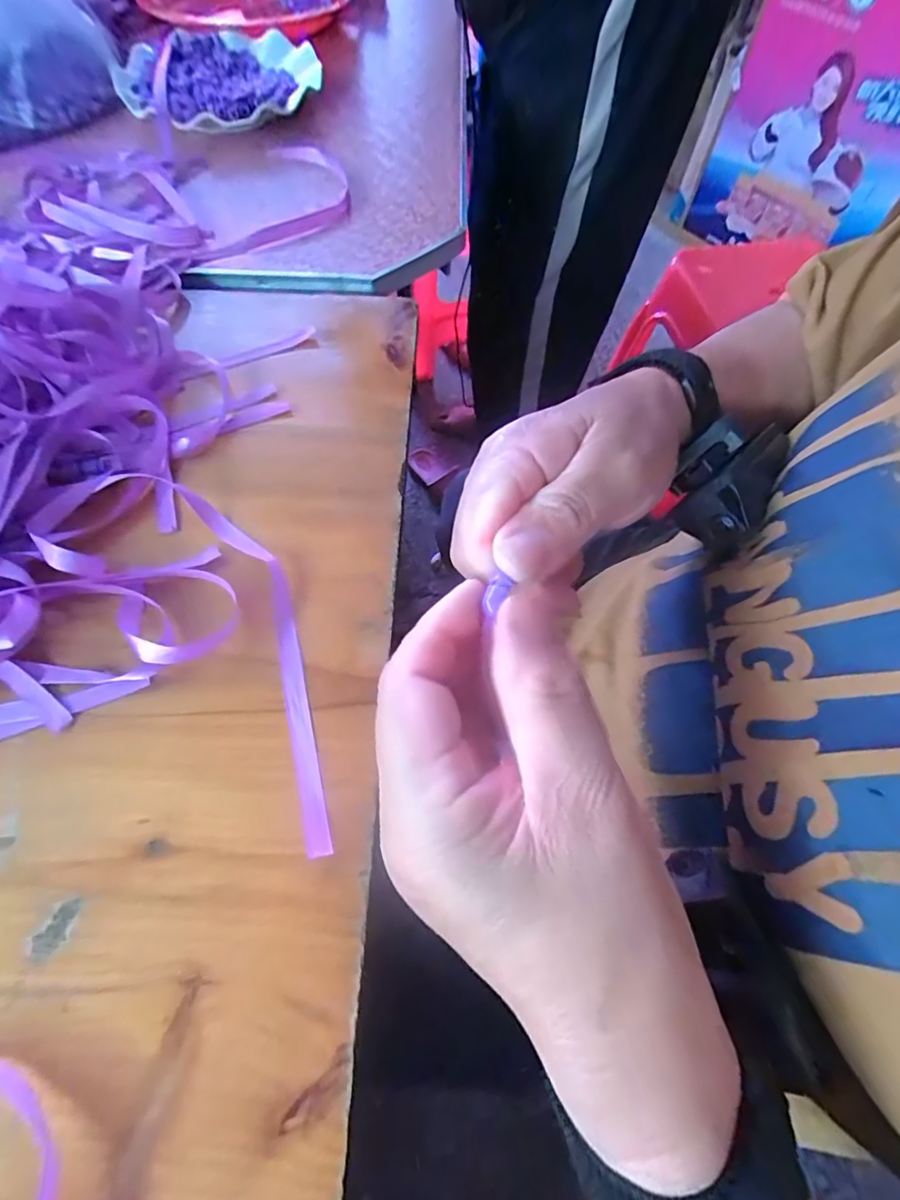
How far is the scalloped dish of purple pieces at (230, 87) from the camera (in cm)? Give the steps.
Edge pixels: (111, 78), (323, 81)
Physical size ≈ 20.1 cm
Size in the image = √((323 - 111)² + (81 - 78)²) = 212 px
Focal length ≈ 510 px
Depth = focal length × physical size / size in the image = 510 × 20.1 / 212 = 48.4 cm
